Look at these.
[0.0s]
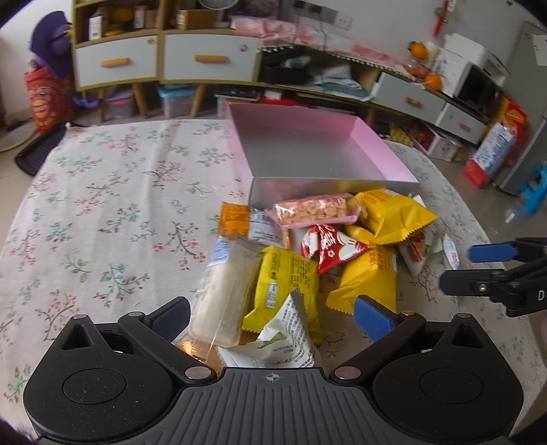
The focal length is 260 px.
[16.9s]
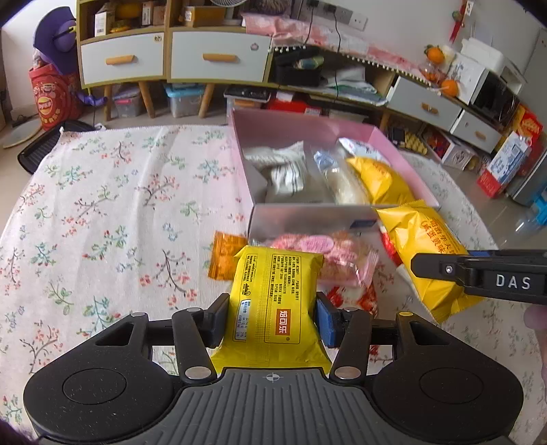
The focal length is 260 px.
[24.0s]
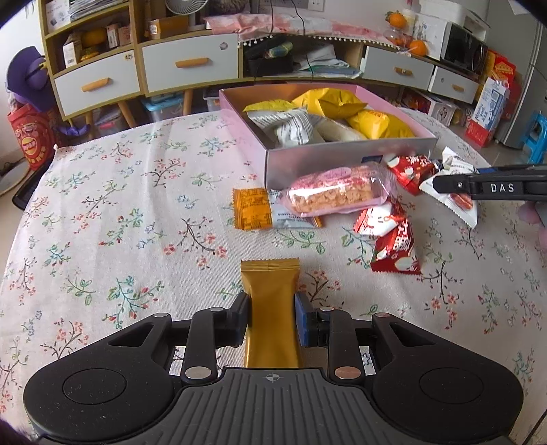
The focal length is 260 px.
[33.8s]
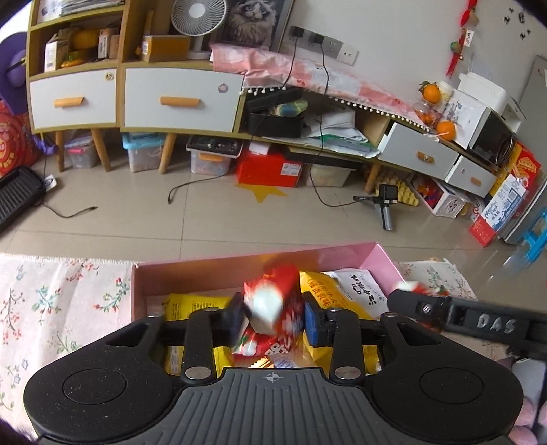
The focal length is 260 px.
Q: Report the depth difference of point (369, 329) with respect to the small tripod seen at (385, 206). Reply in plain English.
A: Roughly -0.81 m.
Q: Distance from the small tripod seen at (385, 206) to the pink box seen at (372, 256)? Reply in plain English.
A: The distance is about 0.72 m.
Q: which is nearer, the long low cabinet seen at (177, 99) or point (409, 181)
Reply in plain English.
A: Should be the long low cabinet seen at (177, 99).
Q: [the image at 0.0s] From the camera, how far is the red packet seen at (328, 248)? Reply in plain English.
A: Somewhere near 0.22 m.
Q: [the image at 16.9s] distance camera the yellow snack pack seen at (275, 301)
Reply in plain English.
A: I'd say 0.13 m.
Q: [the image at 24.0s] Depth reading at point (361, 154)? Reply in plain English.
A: 0.24 m, roughly.
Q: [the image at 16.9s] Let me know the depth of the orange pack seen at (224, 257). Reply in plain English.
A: 0.21 m from the camera.
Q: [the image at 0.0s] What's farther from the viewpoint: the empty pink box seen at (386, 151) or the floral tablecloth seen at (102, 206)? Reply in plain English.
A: I'd go with the empty pink box.
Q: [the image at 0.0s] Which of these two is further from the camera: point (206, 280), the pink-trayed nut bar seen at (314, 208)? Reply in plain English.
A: The pink-trayed nut bar seen at (314, 208) is the farther one.
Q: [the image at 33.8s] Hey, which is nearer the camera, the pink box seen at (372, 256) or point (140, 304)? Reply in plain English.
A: Point (140, 304) sits closer.
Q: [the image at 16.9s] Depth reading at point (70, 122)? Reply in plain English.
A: The camera is 0.77 m from point (70, 122).
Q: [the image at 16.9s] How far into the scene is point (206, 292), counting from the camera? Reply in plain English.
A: I'd say 0.20 m.
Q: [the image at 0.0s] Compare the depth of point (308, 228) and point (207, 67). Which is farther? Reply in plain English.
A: My answer is point (207, 67).
